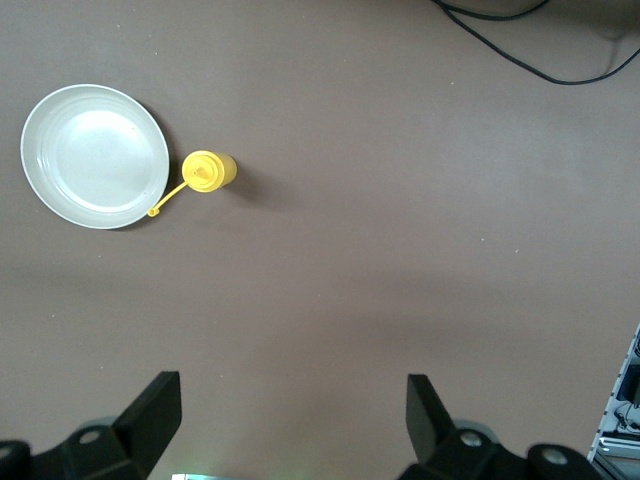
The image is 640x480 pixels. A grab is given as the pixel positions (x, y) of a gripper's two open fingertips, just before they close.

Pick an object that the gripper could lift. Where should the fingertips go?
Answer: [[200, 143], [209, 200]]

